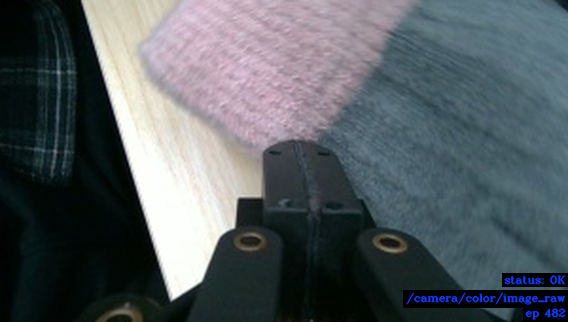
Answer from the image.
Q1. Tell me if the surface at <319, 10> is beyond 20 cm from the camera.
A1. no

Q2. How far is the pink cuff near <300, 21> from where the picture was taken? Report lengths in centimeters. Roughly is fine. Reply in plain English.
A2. It's 15 cm away.

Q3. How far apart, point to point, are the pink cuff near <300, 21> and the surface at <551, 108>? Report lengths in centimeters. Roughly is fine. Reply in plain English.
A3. That's roughly 9 cm.

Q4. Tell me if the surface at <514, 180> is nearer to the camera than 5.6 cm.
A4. no

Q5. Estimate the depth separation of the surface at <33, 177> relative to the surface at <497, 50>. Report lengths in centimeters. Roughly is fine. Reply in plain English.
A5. Looks like 8 cm.

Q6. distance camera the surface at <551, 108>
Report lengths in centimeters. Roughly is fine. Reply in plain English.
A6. Roughly 13 cm.

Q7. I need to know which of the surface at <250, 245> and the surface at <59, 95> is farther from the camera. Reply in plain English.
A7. The surface at <59, 95> sits farther back.

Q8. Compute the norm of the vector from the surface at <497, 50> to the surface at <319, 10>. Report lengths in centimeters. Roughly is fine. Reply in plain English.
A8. Best guess: 6 cm.

